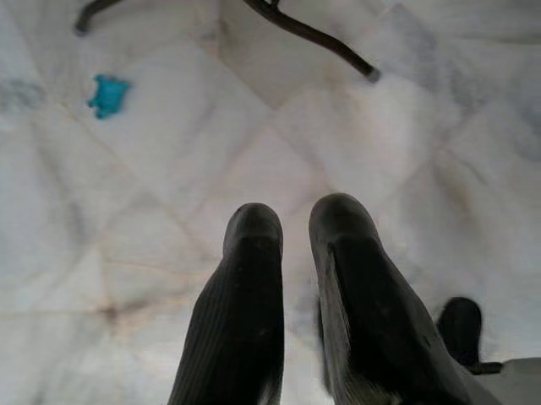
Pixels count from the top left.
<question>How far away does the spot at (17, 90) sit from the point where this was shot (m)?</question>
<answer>0.787 m.</answer>
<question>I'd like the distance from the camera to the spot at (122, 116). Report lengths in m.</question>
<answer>0.744 m.</answer>
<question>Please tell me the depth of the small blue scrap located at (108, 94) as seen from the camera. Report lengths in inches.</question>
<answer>29.7 in.</answer>
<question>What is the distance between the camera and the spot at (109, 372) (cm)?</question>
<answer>67.4 cm.</answer>
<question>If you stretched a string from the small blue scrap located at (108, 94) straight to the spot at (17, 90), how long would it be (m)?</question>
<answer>0.223 m.</answer>
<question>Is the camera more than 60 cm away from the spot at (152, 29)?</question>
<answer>Yes.</answer>
